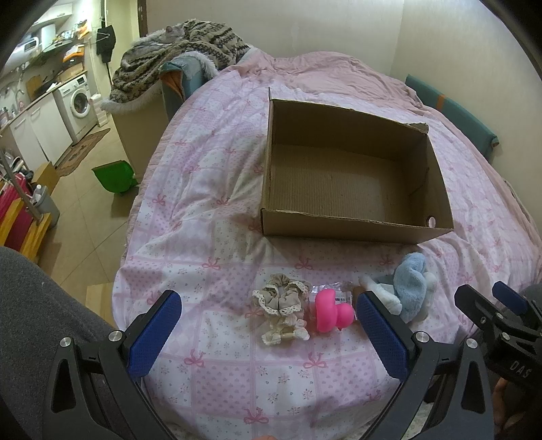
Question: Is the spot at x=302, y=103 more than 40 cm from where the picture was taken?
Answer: Nope

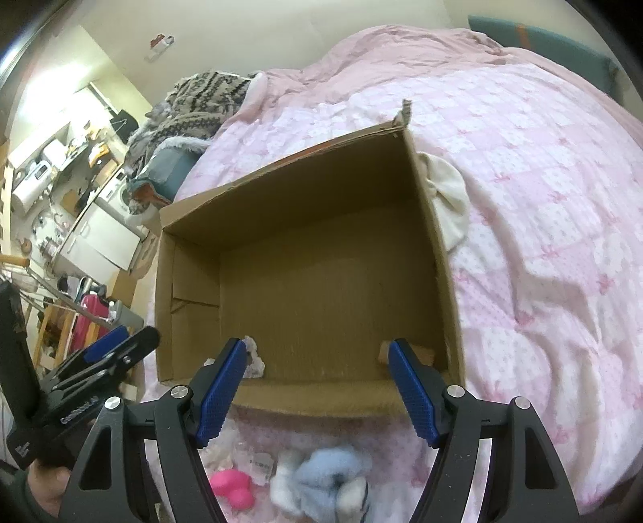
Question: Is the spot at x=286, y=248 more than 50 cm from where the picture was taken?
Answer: Nope

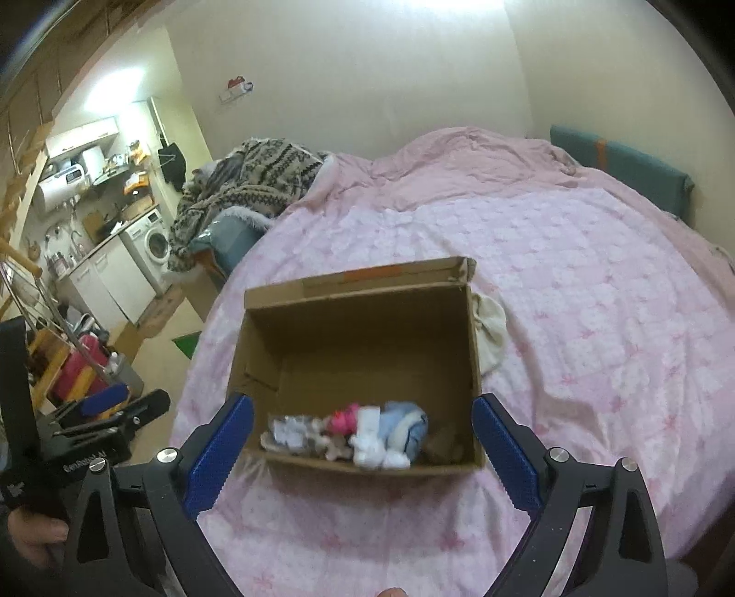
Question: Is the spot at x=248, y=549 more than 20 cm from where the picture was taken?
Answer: Yep

